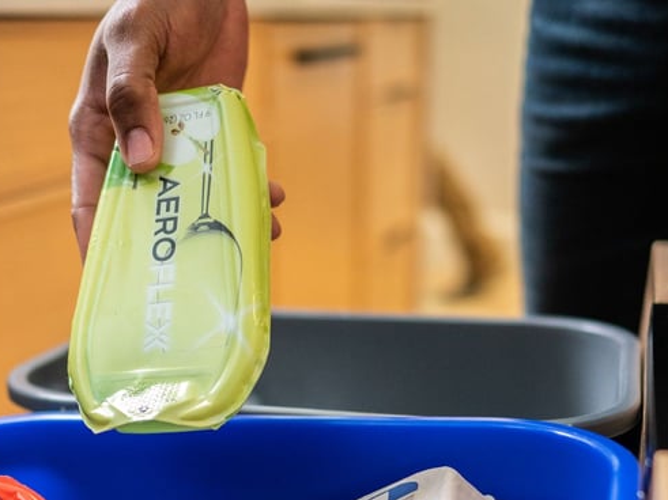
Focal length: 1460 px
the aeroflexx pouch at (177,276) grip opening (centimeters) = 9.8
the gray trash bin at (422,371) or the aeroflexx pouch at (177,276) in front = aeroflexx pouch
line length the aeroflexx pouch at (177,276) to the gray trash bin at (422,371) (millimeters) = 290
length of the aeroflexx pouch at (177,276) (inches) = 7.4
